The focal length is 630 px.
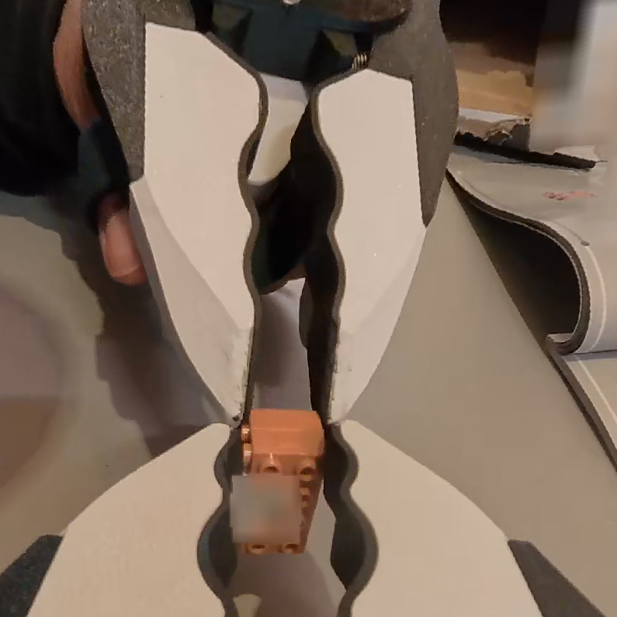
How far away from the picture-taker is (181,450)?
110 mm

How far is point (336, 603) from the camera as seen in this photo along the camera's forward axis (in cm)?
17.2

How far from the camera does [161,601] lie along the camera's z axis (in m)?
0.074

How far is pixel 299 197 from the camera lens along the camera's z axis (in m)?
0.199

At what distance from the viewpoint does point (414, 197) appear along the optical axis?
0.167m
